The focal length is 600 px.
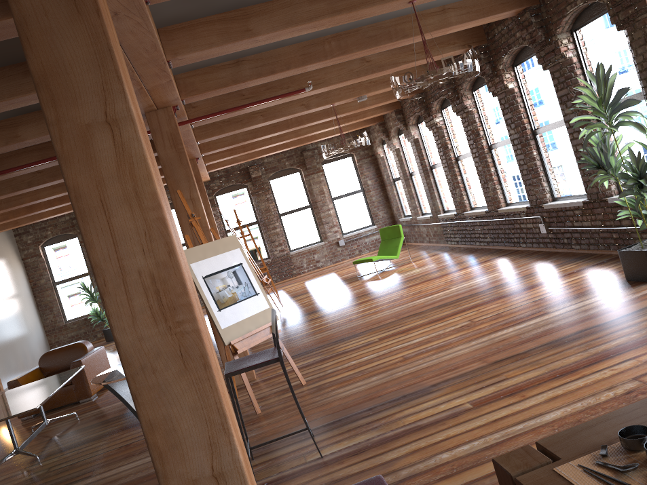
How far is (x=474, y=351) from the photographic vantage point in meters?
5.20

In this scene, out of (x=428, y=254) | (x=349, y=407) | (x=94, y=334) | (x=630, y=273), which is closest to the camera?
(x=349, y=407)

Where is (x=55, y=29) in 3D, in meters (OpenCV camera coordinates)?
(-0.92, -0.73, 2.04)

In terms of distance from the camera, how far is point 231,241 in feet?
19.5

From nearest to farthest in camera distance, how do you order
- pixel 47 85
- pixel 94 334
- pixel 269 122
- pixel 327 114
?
pixel 47 85
pixel 269 122
pixel 327 114
pixel 94 334

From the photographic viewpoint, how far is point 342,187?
1625cm

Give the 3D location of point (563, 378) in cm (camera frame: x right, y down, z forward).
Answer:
(160, 91, 405)

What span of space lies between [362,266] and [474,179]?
3.87 metres

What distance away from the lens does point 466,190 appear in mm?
11352

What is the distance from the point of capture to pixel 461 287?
8.07 metres

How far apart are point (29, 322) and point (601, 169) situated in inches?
511

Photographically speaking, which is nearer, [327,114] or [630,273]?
[630,273]

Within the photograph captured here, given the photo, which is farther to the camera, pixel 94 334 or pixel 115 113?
pixel 94 334

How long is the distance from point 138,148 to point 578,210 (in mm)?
6836

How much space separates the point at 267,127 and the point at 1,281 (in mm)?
7080

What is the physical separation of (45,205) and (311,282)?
229 inches

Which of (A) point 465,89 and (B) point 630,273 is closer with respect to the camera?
(B) point 630,273

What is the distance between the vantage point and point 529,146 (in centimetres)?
847

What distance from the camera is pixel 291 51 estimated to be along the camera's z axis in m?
6.57

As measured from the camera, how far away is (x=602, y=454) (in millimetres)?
1897

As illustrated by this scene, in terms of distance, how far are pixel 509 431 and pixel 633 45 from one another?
14.1 feet

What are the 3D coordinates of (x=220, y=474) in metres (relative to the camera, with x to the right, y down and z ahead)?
(-0.36, 0.81, 2.14)

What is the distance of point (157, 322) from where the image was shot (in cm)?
211
